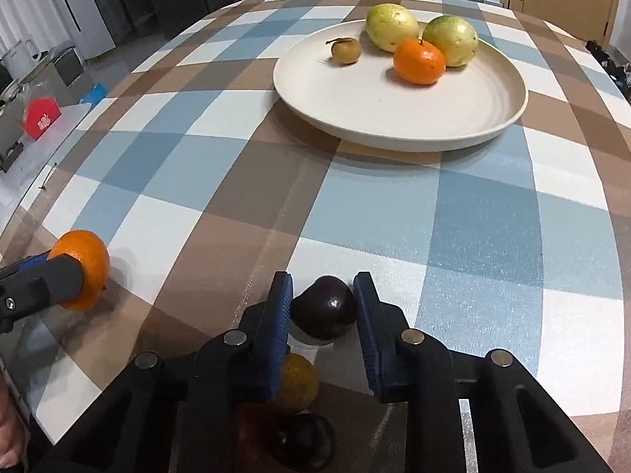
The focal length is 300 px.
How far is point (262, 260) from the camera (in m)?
0.149
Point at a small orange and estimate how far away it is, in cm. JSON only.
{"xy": [85, 246], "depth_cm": 10.4}
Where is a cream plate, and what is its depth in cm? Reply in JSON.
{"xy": [362, 102], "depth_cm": 21.0}
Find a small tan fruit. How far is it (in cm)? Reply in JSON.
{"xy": [346, 50], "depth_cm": 23.2}
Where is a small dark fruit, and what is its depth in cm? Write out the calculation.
Location: (324, 310)
Edge pixels: (302, 330), (350, 289)
Size in the image = sqrt((350 - 302)^2 + (330 - 289)^2) = 63 px
True size: about 2.5 cm
Depth = focal length * true size / size in the image = 300 * 2.5 / 63 = 11.9 cm
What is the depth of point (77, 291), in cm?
9.3
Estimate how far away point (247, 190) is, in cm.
17.8
